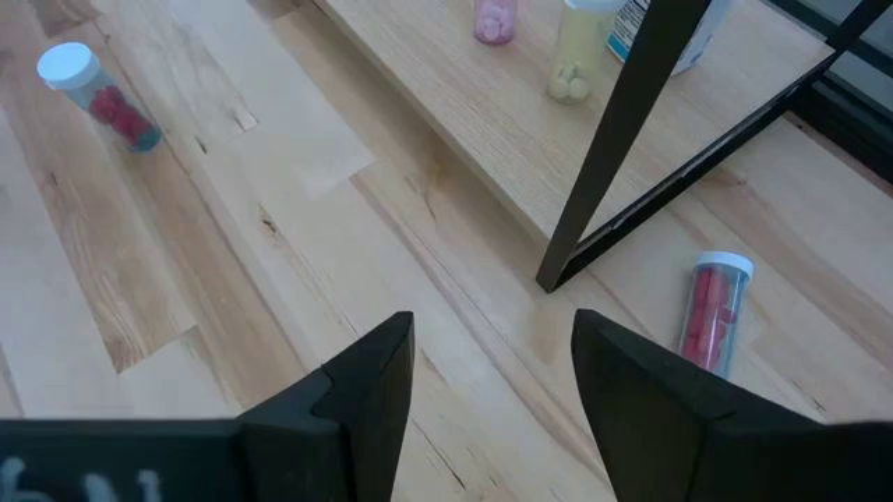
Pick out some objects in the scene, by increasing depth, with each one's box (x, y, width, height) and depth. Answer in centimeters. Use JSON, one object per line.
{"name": "wooden shelf with black frame", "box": [315, 0, 575, 291], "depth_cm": 15.0}
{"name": "clear bottle with yellow contents", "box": [548, 0, 77, 103], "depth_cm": 18.8}
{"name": "clear bottle with red contents", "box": [680, 251, 73, 127], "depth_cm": 22.0}
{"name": "clear bottle with red contents", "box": [38, 42, 122, 110], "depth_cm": 22.8}

